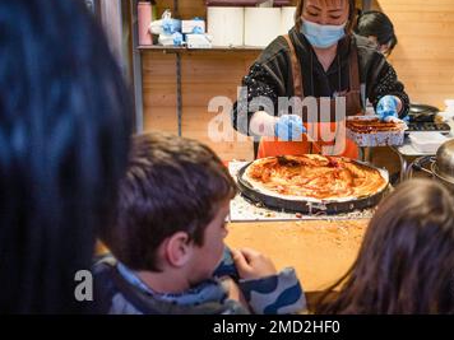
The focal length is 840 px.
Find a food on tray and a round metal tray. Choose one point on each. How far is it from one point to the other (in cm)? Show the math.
Food on tray: at (314, 177), depth ≈ 265.8 cm
Round metal tray: at (307, 204), depth ≈ 241.8 cm
Offset in the image plane ≈ 7.2 cm
Depth offset = 265.8 − 241.8 = 24.0 cm
Straight-line distance = √(offset in the image plane² + depth offset²) = √(7.2² + 24.0²) = 25.1 cm
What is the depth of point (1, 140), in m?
1.23
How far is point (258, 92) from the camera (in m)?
3.16
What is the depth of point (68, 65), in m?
1.23
